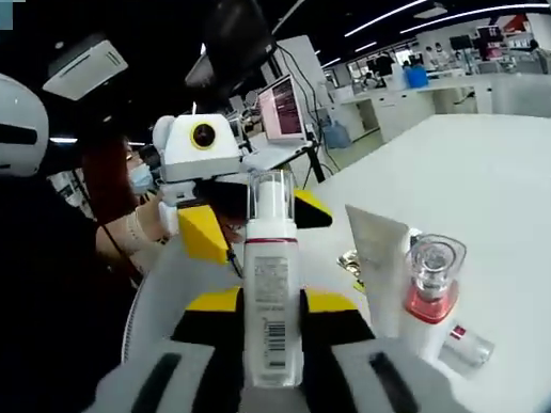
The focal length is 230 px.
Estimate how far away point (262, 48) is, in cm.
51.6
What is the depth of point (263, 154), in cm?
87.5
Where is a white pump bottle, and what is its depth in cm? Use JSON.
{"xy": [273, 286], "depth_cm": 10.0}
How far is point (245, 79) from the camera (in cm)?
76.7
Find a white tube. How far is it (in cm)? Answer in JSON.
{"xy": [380, 254], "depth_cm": 14.5}
